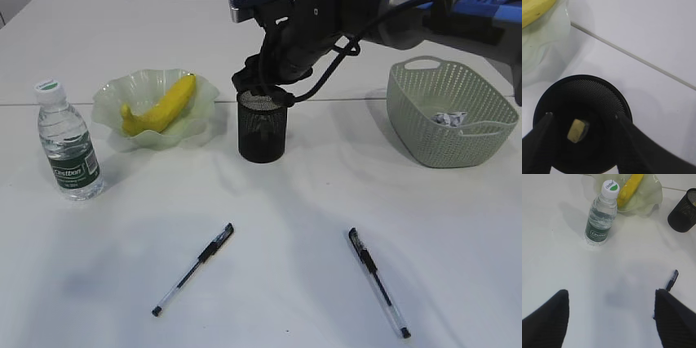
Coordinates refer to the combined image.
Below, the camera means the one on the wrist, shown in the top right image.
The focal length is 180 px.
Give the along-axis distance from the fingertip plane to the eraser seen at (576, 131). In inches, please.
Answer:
Along where the gripper points, the separation between its tips and the eraser seen at (576, 131) is 2.8in.
